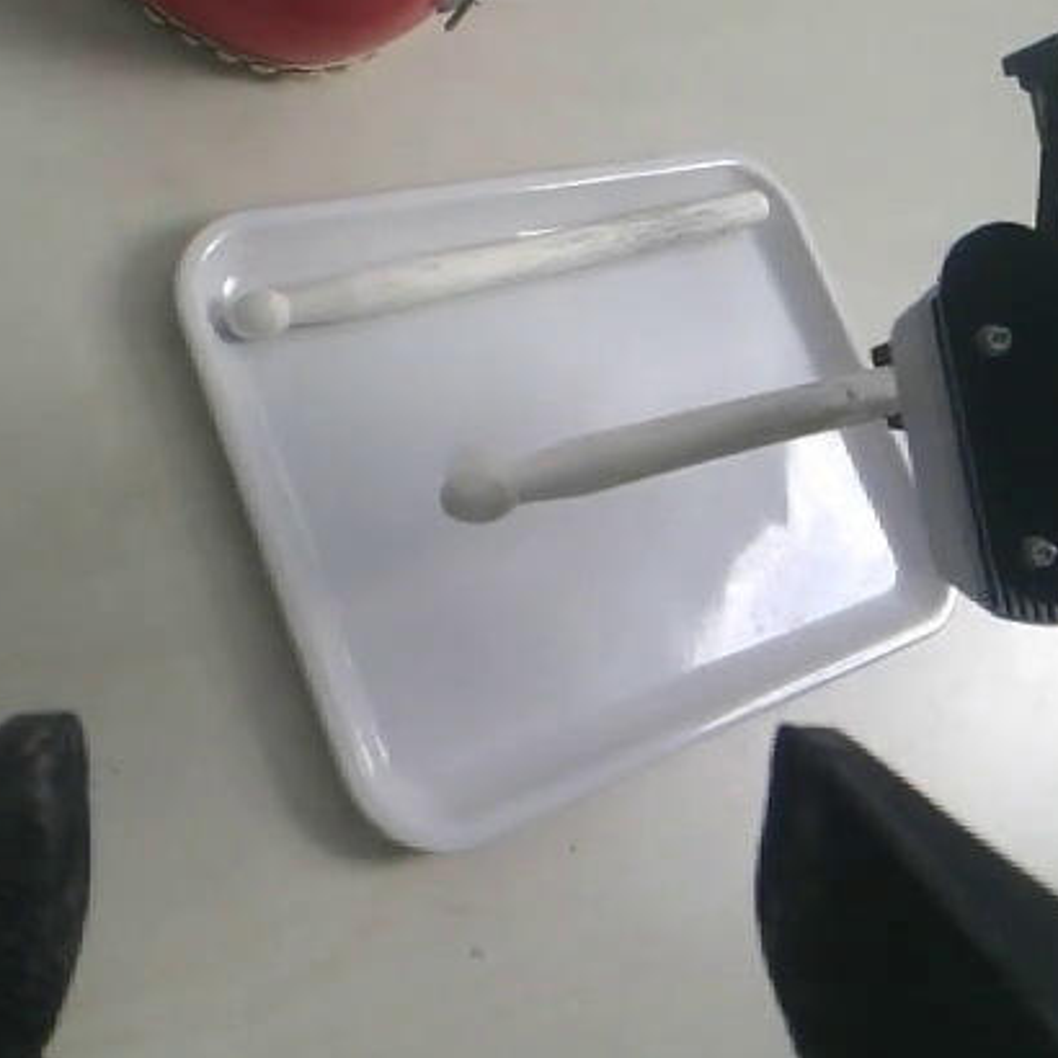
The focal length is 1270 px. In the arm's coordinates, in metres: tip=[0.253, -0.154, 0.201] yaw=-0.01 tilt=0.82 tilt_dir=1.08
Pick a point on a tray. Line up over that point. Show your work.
Tray: at (512, 664)
Spot straight below the gripper: (24, 884)
Offset right in the image ≈ 0.135 m
Offset up in the image ≈ 0.065 m
Image right, in the arm's axes = (cos(yaw), sin(yaw)) = (cos(-0.01), sin(-0.01)) = (1.000, -0.010)
Image up, in the arm's axes = (-sin(yaw), cos(yaw)) = (0.010, 1.000)
Move = offset right × image right + offset up × image up = 0.135 × (1.000, -0.010) + 0.065 × (0.010, 1.000) = (0.136, 0.064) m
New position = tip + move = (0.253, -0.154) + (0.136, 0.064) = (0.389, -0.090) m
Distance to move = √(0.136² + 0.064²) = 0.150 m
Lined up already (within 0.02 m)? 0.150 ≥ 0.02, so no
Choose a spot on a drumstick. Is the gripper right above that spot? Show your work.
Drumstick: at (429, 277)
Spot straight below the gripper: (24, 884)
Offset right in the image ≈ 0.104 m
Offset up in the image ≈ 0.187 m
Image right, in the arm's axes = (cos(yaw), sin(yaw)) = (cos(-0.01), sin(-0.01)) = (1.000, -0.010)
Image up, in the arm's axes = (-sin(yaw), cos(yaw)) = (0.010, 1.000)
Move = offset right × image right + offset up × image up = 0.104 × (1.000, -0.010) + 0.187 × (0.010, 1.000) = (0.106, 0.186) m
New position = tip + move = (0.253, -0.154) + (0.106, 0.186) = (0.359, 0.032) m
Distance to move = √(0.106² + 0.186²) = 0.214 m
Lined up (within 0.02 m)? 0.214 ≥ 0.02, so no
